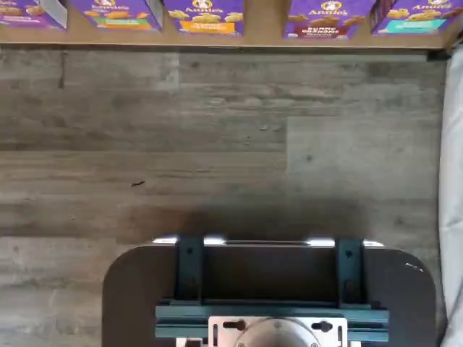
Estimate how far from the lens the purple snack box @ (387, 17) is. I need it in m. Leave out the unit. 0.818
